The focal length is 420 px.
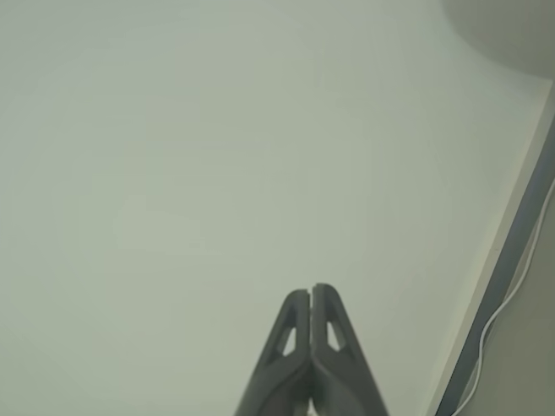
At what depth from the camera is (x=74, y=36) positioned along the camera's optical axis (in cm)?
57.7

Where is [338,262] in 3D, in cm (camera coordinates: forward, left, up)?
(72.2, -10.6, -9.6)

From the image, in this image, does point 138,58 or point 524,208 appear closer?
point 138,58

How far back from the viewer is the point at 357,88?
632 millimetres

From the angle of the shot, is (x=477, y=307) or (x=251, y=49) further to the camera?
(x=477, y=307)

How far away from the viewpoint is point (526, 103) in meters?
0.658

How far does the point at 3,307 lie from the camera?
69.4cm

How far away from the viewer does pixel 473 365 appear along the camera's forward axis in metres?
0.817

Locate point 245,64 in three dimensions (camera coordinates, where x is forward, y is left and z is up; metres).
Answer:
(0.610, 0.044, 0.196)

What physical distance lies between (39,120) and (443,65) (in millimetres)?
576

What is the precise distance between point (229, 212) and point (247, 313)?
0.637 feet

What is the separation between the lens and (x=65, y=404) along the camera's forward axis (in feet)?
2.528

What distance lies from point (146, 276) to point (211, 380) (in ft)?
0.822

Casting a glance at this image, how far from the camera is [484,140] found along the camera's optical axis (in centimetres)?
67.2

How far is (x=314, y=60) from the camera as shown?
0.615 meters

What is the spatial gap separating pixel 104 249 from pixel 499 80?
0.672 meters

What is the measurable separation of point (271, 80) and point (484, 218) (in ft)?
1.422

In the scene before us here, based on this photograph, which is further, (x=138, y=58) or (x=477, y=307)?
(x=477, y=307)

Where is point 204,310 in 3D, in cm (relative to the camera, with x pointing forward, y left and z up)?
(73.3, 13.1, -18.1)

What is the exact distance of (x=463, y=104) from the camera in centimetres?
65.0

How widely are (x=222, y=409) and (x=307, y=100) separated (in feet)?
1.994
